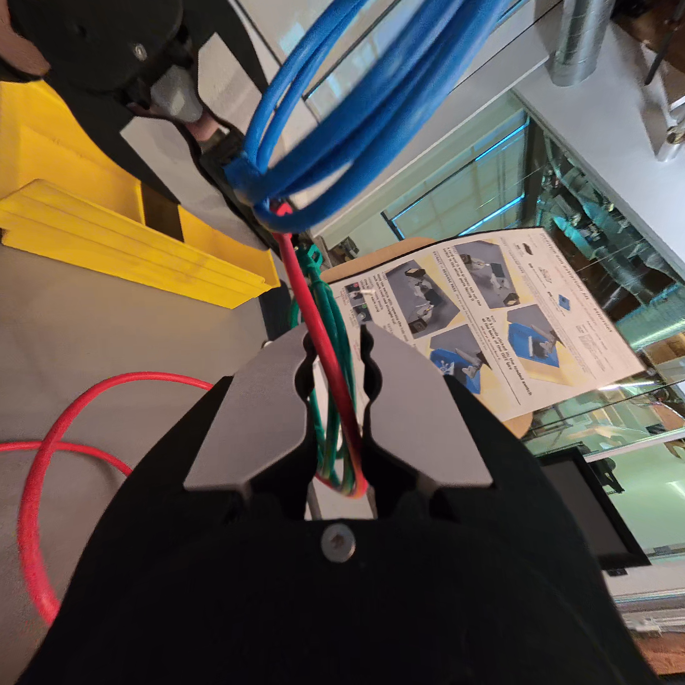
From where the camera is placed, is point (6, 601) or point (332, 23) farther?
point (6, 601)

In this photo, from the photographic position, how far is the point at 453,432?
75 mm

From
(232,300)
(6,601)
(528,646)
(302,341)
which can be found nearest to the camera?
(528,646)

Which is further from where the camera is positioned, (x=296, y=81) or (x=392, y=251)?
(x=392, y=251)

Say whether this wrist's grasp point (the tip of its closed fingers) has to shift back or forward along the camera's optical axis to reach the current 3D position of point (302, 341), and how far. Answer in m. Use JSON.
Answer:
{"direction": "back", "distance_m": 0.033}

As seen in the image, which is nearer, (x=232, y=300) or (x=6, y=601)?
(x=6, y=601)

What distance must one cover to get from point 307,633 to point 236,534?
1.9 cm

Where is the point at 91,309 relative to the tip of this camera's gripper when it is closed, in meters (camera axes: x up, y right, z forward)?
(0.028, -0.269, 0.164)

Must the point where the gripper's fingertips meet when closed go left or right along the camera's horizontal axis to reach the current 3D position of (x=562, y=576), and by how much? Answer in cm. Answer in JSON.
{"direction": "right", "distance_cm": 3.9}

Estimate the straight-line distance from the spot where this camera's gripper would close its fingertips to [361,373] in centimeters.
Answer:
28.2

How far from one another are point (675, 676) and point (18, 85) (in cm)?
120.0

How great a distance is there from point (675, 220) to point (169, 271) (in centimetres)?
313.9

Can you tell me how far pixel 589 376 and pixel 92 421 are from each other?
1.922 feet

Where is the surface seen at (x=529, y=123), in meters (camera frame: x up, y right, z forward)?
(2.755, 2.351, 3.618)

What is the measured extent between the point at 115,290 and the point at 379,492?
0.398m

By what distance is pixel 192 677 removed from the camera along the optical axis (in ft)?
0.122

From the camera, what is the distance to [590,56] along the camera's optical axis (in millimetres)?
2291

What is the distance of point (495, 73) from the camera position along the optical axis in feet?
8.877

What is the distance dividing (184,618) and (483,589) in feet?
0.148

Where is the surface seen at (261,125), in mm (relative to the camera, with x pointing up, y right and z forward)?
(96, -36, 127)

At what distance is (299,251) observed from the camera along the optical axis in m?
0.167

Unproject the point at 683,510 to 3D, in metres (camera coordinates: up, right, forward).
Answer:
(-1.707, 3.459, 2.916)

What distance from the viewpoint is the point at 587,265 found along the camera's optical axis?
452.8cm

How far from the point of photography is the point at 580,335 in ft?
1.399

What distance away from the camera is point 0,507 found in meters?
0.201

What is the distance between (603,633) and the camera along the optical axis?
4.3 centimetres

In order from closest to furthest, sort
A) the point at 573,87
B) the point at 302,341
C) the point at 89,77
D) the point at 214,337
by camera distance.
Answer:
the point at 302,341
the point at 89,77
the point at 214,337
the point at 573,87
